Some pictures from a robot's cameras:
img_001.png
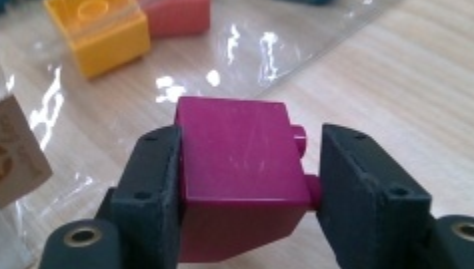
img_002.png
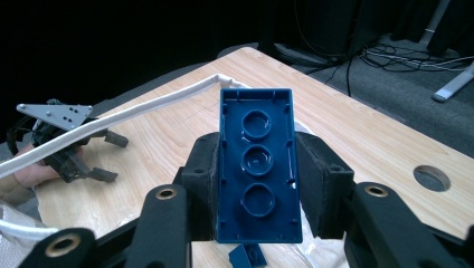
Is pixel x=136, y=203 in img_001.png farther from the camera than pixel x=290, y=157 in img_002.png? nope
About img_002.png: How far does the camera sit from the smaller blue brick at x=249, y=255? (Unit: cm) 30.0
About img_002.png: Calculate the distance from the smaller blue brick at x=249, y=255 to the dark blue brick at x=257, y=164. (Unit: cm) 24.5
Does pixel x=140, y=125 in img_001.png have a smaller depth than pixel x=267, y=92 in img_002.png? nope
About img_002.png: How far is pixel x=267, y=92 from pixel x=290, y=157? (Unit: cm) 3.3
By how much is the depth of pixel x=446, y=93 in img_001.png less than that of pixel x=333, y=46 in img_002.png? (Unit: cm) 144.9
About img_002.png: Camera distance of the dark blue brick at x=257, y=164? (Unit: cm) 9.8
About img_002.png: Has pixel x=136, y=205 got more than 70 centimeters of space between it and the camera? nope
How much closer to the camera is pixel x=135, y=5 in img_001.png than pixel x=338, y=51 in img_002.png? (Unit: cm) 146.1
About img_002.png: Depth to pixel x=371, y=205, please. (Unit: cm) 6.1
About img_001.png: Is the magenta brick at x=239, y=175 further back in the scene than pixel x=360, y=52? nope
